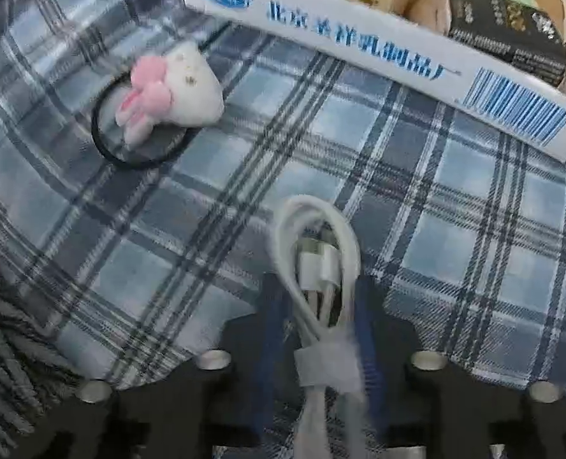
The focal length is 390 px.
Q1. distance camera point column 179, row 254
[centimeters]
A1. About 15 centimeters.

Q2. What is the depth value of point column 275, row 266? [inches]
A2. About 5 inches.

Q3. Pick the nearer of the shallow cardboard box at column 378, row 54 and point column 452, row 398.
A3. Point column 452, row 398.

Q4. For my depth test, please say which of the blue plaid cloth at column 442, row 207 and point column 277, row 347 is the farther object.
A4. The blue plaid cloth at column 442, row 207.

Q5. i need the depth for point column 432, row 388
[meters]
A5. About 0.07 meters.

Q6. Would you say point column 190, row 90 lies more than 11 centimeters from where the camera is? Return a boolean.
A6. True

